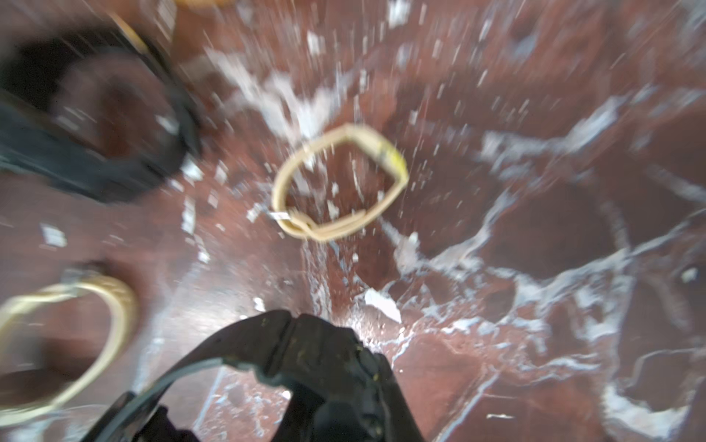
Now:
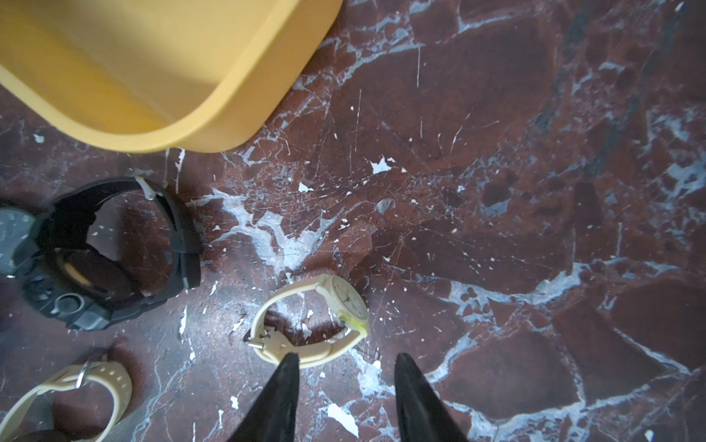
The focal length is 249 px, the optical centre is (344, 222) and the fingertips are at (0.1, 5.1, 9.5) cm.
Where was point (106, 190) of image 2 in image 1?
[77, 49]
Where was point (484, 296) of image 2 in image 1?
[521, 144]
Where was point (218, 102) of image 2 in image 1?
out of view
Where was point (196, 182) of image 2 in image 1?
[185, 43]
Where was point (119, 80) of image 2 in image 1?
out of view
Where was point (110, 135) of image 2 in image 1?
out of view
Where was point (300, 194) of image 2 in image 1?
[309, 45]
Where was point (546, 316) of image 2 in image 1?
[585, 159]
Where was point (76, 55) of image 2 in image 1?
out of view
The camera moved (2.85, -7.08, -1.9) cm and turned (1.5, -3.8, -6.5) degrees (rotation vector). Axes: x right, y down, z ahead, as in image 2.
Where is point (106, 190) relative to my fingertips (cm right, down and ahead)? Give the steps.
In image 1: (77, 49)
Lens distortion: small
Corrected for the turn = (77, 49) rotated by (-1.5, 3.8, 6.5) degrees = (133, 43)
Shift in y = 43 − 190 = -147 px
Pixels from centre = 43 − 222 = -179 px
Depth = (focal length × move down − pixels from centre × move ahead) ÷ shift = (249 × (-7.08) − (-179) × (-1.9)) ÷ (-147) = (-1762.92 − 340.1) ÷ (-147) = -2103.02 ÷ (-147) = 14.3 cm
Right of the camera = (x − centre x) × depth ÷ focal length = (106 − 344) × 14.3 ÷ 249 = -13.7 cm
Down from the camera = (y − centre y) × depth ÷ focal length = (190 − 222) × 14.3 ÷ 249 = -1.8 cm
From the fingertips = (right, down, depth) − fingertips = (-13.7, -1.8, 14.3) − (0.1, 5.1, 9.5) = (-13.8, -6.9, 4.8) cm
If I closed now, would that point be between the fingertips? no
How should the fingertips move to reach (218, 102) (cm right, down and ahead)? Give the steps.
In image 1: out of view, so can't triangulate
Depth by eye ≈ 9.1 cm
Right of the camera ≈ -4.6 cm
Down from the camera ≈ -4.1 cm
From the fingertips = (right, down, depth) − fingertips = (-4.6, -4.1, 9.1) − (0.1, 5.1, 9.5) = (-4.7, -9.2, -0.4) cm
If I closed now, would that point be between the fingertips? no
